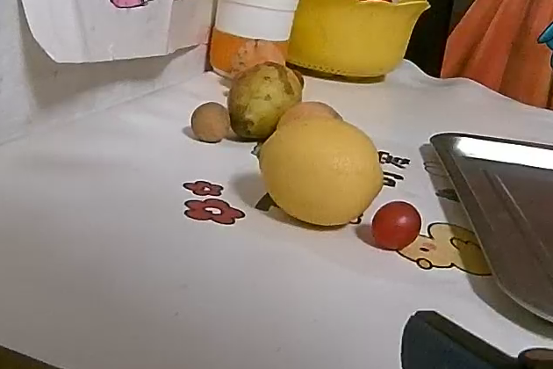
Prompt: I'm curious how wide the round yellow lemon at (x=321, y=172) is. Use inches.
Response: about 2.3 inches

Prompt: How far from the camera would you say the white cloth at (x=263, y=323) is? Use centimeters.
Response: about 24.0 centimeters

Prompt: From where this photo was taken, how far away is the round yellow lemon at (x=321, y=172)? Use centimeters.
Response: about 31.4 centimeters

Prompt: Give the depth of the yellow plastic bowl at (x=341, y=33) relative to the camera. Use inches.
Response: about 26.8 inches

